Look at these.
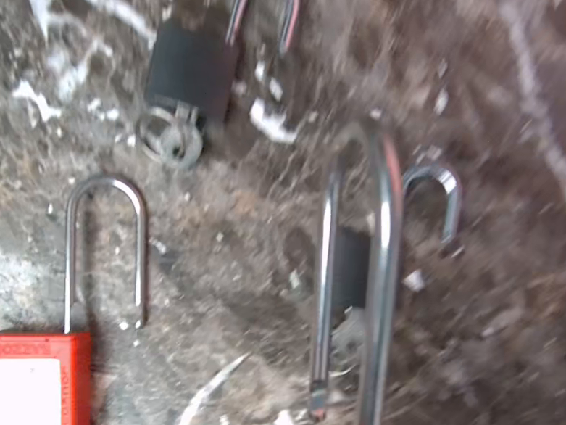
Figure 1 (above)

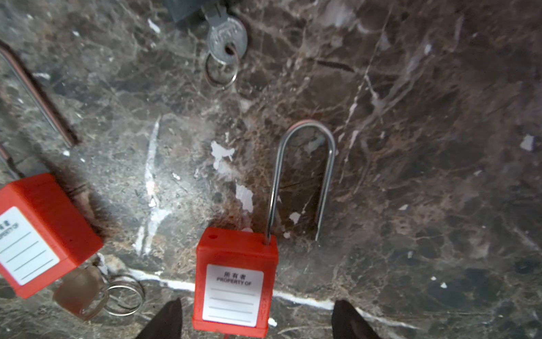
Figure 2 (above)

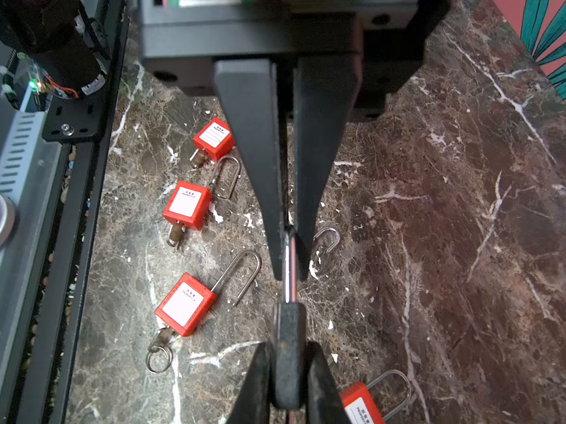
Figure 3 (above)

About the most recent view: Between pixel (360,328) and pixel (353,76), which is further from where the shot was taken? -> pixel (360,328)
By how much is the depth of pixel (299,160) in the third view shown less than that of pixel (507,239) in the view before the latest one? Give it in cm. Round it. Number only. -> 5
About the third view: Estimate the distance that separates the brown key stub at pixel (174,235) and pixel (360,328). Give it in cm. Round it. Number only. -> 23
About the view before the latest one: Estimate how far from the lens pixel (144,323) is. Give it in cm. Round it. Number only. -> 14
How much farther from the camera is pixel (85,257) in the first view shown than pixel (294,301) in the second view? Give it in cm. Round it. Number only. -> 6
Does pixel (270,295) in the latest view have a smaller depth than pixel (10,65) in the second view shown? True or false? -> False
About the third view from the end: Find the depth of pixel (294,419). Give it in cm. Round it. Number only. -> 20
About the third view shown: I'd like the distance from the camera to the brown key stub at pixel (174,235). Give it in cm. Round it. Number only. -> 27
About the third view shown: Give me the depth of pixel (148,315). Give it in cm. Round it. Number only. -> 25
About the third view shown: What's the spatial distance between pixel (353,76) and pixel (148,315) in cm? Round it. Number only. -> 28
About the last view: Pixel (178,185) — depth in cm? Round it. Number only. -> 29
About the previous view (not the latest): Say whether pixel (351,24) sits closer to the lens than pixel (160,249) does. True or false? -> True
